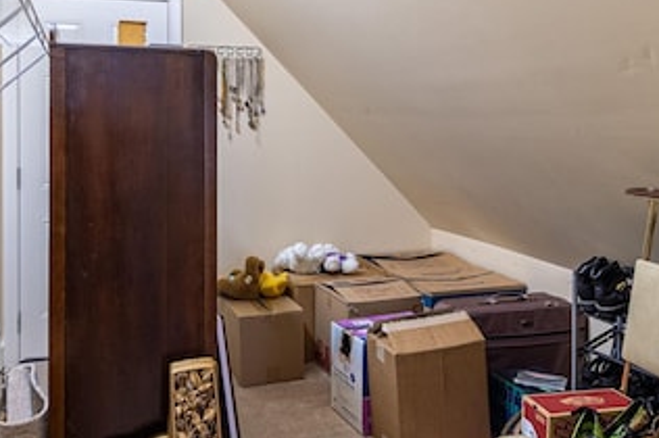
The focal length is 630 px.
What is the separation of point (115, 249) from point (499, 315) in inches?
69.8

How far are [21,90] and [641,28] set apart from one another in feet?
10.2

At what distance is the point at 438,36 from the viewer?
2214 millimetres

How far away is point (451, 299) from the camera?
3.27m

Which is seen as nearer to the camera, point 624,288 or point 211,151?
point 211,151

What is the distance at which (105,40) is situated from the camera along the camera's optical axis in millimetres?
3435

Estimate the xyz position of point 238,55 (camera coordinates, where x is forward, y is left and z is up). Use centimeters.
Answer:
(369, 55, 99)

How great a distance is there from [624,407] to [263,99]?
254cm

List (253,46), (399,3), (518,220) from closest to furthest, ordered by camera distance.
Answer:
(399,3) < (518,220) < (253,46)

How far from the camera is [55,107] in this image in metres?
1.84

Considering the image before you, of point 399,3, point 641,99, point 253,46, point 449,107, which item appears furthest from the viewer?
point 253,46

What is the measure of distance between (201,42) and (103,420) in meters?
2.33

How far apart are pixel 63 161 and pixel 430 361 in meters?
1.59

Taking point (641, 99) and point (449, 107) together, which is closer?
point (641, 99)

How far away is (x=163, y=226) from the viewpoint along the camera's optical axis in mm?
2017

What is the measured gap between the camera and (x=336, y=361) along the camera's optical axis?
307 cm

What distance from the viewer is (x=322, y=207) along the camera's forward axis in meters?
3.99

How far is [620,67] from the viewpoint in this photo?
175 centimetres

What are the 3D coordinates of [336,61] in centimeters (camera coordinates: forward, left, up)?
(309, -3, 79)

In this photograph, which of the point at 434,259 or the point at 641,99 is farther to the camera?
the point at 434,259

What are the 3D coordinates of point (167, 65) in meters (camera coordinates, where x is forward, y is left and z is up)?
(1.95, 0.52, 0.49)

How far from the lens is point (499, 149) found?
104 inches

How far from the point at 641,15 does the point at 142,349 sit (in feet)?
5.58
